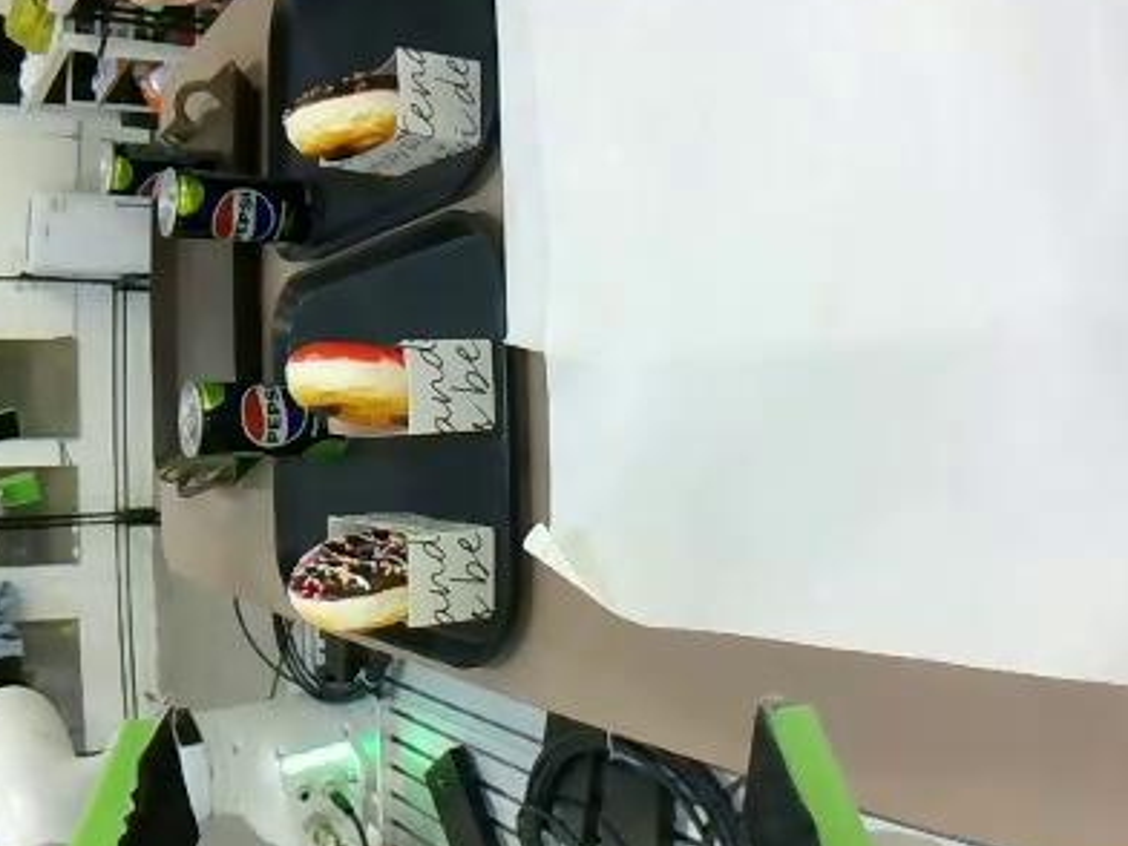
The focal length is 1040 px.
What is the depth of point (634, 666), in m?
0.484
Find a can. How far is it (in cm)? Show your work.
Location: (194, 202)
Endpoints: (153, 201), (308, 210)
Size in pixels = √((308 - 153)² + (210 - 201)²) = 155 px
Actual size ≈ 11.8 cm
Distance from the camera = focal length · actual size / size in pixels = 1040 · 11.8 / 155 = 79.2 cm
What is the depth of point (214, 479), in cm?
97.7
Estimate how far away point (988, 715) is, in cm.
32.0
